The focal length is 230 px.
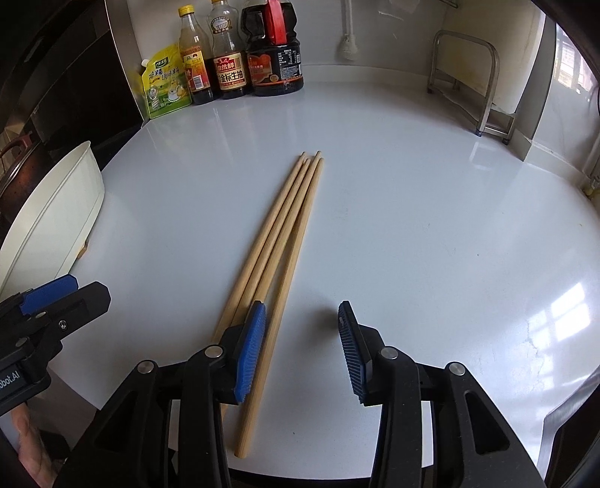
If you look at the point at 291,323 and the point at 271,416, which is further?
the point at 291,323

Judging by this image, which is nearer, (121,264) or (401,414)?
(401,414)

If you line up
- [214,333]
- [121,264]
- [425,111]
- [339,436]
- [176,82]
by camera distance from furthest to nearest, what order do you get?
[176,82]
[425,111]
[121,264]
[214,333]
[339,436]

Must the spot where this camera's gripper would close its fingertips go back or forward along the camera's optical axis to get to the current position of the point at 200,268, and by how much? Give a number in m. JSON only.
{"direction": "forward", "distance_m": 0.025}

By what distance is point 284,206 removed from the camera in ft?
0.569

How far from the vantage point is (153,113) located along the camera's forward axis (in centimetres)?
39.7

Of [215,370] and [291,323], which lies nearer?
[215,370]

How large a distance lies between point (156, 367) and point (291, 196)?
152 millimetres

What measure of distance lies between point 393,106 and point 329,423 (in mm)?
404

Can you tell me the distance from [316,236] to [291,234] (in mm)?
18

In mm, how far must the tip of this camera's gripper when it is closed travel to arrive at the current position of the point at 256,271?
42

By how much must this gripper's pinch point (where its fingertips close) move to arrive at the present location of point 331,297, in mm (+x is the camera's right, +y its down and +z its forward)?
(17, -12, 6)

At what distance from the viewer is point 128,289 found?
0.148m

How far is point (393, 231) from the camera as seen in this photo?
158 mm

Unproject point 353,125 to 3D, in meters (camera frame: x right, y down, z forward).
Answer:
(0.065, -0.165, 0.254)

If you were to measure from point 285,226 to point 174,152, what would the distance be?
0.228 m

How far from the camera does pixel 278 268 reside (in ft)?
0.488

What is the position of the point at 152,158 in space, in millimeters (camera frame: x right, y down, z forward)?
(-222, -145, 268)

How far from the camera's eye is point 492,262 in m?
0.136

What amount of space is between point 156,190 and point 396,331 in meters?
0.267

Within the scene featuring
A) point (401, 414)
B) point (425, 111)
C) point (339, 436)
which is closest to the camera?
point (401, 414)

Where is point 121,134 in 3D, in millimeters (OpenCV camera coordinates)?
(-464, -314, 393)

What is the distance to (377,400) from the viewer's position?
6.5 cm

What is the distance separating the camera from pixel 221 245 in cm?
16.4

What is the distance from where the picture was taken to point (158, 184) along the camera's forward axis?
22.2 centimetres

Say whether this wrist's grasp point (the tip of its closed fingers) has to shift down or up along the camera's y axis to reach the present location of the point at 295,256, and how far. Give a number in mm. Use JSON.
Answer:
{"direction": "up", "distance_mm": 37}

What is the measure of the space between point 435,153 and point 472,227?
0.112 meters
